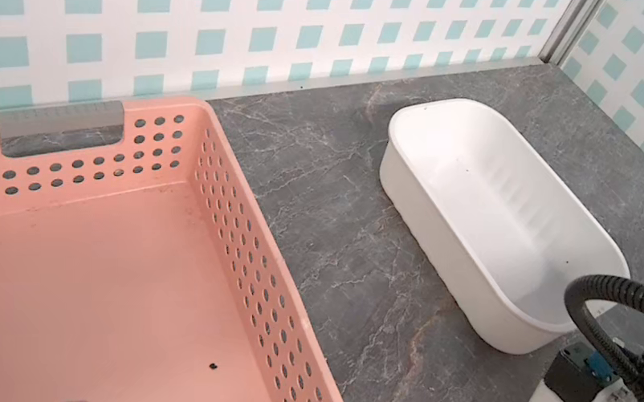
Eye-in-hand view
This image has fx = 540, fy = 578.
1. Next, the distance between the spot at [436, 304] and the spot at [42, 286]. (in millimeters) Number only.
311
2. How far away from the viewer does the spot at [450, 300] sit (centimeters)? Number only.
49.3
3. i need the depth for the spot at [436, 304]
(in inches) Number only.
19.1
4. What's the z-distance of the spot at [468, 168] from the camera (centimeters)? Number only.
60.4
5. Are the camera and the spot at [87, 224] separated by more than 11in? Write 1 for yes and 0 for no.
1
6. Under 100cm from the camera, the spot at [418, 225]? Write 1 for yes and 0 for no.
1
